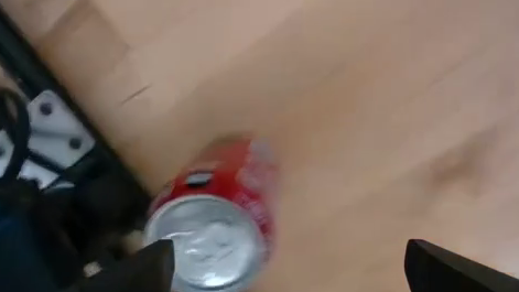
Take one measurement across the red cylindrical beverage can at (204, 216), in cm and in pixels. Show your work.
Actual size ~ 6.2 cm
Edges: (151, 214), (273, 220)
Size in pixels = sqrt((273 - 151)**2 + (220 - 214)**2) = 122 px
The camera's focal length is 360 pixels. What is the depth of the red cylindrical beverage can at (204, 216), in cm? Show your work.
Depth = focal length * actual size / size in pixels = 360 * 6.2 / 122 = 18.3 cm
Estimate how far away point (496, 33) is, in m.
0.24
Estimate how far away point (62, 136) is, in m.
0.26
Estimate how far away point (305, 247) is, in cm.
30.8
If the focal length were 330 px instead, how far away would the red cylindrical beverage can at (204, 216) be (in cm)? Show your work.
Depth = focal length * actual size / size in pixels = 330 * 6.2 / 122 = 16.8 cm
